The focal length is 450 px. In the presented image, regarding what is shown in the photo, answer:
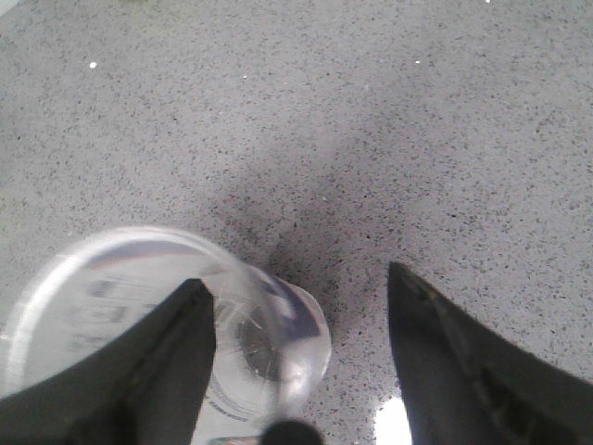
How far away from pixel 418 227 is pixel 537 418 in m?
0.267

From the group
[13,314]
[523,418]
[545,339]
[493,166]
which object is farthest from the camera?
[13,314]

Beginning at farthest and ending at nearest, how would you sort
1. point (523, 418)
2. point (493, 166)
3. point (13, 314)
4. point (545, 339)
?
point (13, 314)
point (493, 166)
point (545, 339)
point (523, 418)

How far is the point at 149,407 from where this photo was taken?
0.079 m

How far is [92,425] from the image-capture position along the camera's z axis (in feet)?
0.202

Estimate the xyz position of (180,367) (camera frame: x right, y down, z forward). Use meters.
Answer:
(-0.024, 0.034, 0.095)

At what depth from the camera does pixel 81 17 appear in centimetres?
41.0

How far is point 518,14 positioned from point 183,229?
0.305 m

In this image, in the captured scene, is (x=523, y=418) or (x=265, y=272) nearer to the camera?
(x=523, y=418)

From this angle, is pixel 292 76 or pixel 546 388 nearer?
pixel 546 388

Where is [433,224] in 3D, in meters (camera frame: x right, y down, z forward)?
(0.096, 0.016, 0.322)

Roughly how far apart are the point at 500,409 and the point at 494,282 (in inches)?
10.26

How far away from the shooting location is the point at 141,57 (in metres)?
0.391

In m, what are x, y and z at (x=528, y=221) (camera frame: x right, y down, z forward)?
(0.159, 0.013, 0.314)

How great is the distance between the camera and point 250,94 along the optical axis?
1.208ft

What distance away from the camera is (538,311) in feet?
0.983

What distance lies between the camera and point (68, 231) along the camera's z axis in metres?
0.361

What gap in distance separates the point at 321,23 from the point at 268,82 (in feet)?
0.215

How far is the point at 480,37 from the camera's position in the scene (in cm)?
35.2

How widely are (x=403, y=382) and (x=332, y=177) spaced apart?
0.238 m

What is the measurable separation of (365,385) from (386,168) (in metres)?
0.152

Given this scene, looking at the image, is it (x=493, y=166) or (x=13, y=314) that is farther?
(x=13, y=314)

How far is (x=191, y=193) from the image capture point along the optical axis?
1.163 ft
